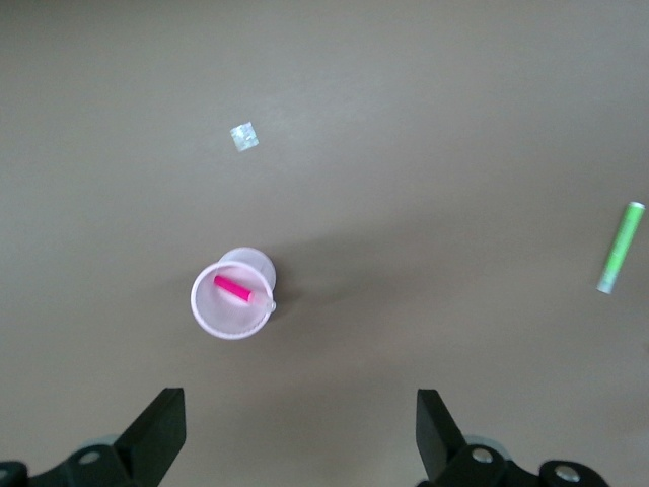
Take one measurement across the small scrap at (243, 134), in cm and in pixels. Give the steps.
Physical size ~ 3.1 cm
Opposite edges: (239, 125), (249, 148)
Size in the image = sqrt((249 - 239)**2 + (148 - 125)**2) = 25 px
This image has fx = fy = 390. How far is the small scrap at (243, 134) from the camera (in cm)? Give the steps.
Distance = focal length * physical size / size in the image = 390 * 3.1 / 25 = 48.4 cm
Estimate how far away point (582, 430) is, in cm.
60.6
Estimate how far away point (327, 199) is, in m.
0.516
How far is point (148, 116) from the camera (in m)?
0.484
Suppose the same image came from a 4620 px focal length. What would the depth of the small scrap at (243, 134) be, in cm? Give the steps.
Distance = focal length * physical size / size in the image = 4620 * 3.1 / 25 = 572.9 cm
